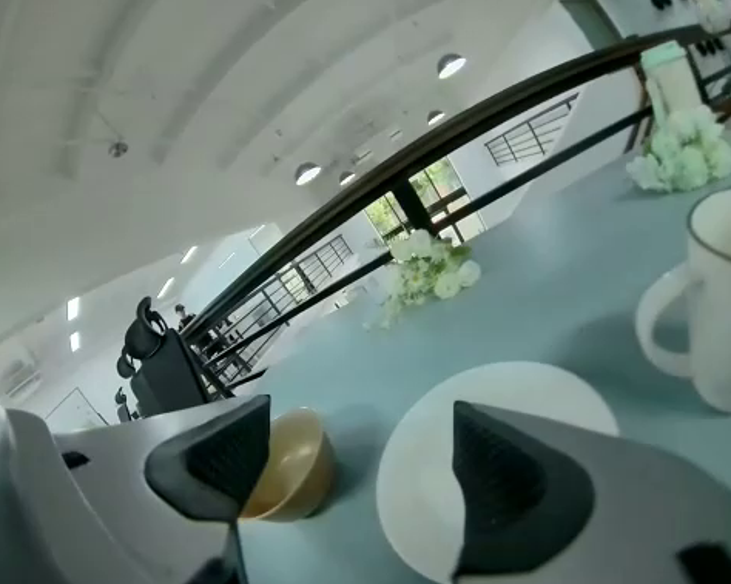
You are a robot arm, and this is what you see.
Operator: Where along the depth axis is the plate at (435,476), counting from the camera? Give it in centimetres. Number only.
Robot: 13.2
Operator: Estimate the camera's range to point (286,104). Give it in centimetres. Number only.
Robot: 326.9
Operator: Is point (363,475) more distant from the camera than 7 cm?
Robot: Yes.
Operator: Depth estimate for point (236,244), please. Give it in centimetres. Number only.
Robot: 531.0
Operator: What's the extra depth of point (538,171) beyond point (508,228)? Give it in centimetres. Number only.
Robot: 12.7
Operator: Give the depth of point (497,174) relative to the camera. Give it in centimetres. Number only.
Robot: 555.7
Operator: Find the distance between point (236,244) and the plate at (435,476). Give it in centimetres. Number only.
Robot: 627.8
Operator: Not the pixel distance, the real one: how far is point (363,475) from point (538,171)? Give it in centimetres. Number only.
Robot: 78.9
